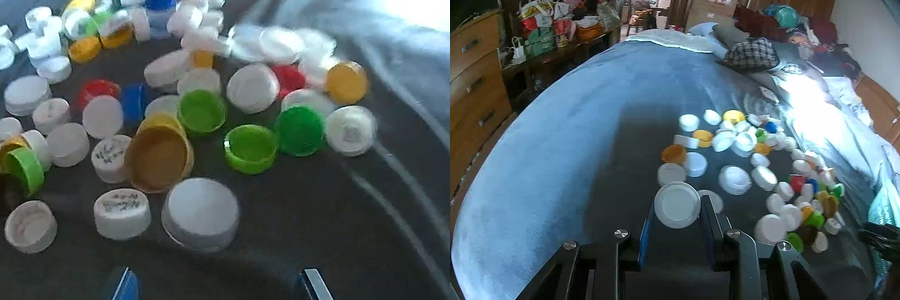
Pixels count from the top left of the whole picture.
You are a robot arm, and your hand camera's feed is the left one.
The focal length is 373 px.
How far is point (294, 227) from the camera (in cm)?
19.1
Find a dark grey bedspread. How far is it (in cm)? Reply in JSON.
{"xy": [429, 186], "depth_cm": 19.8}
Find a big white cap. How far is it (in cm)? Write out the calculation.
Pixel: (200, 214)
Edges: (162, 205), (238, 224)
Size in the image = sqrt((238 - 162)**2 + (224 - 205)**2) = 78 px
True size ~ 4.0 cm
Distance from the camera = focal length * true size / size in the image = 373 * 4.0 / 78 = 19.1 cm
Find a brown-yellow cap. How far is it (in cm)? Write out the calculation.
Pixel: (158, 159)
Edges: (124, 159), (193, 159)
Size in the image = 193 - 124 = 69 px
True size ~ 4.0 cm
Distance from the camera = focal length * true size / size in the image = 373 * 4.0 / 69 = 21.6 cm
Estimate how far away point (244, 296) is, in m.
0.171
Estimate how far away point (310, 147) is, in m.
0.211
